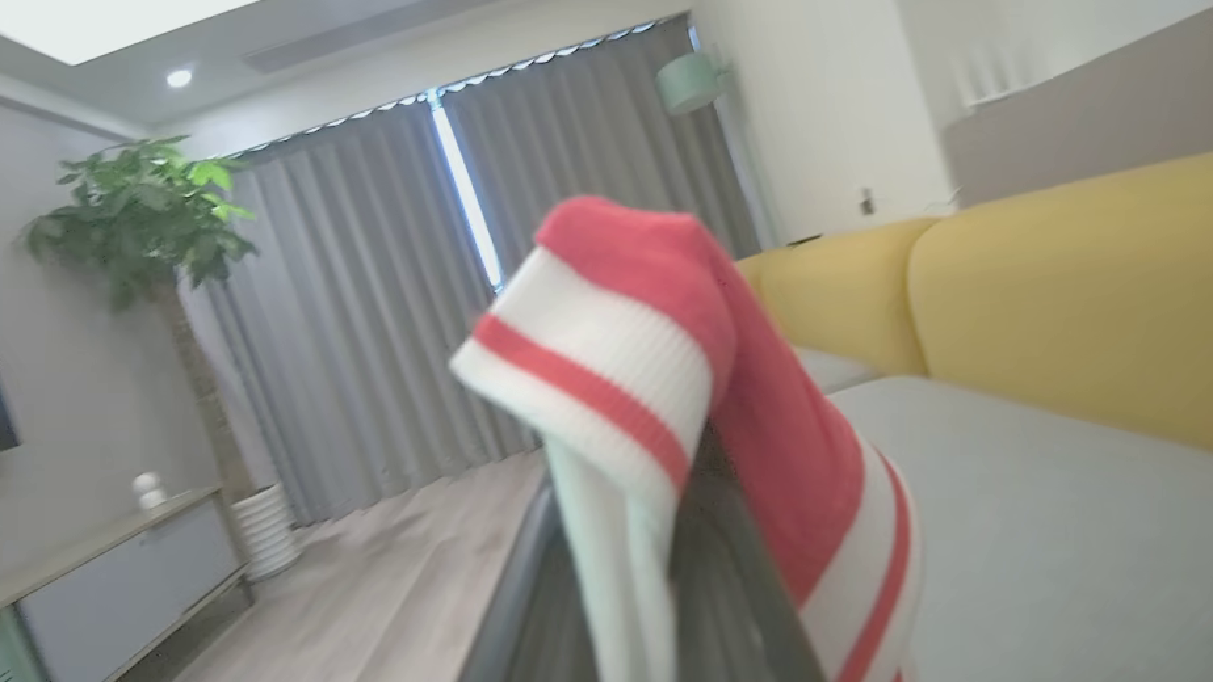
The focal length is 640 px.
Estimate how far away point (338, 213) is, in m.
3.461
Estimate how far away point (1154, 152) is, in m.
1.096
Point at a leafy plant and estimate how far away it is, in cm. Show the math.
Position in the image: (139, 228)
Endpoints: (116, 146), (157, 288)
Span in pixels = √((157 - 116)² + (288 - 146)²) = 148 px
True span ≈ 60.8 cm
Depth = focal length × true span / span in pixels = 640 × 60.8 / 148 = 262.9 cm
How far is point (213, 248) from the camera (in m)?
2.689
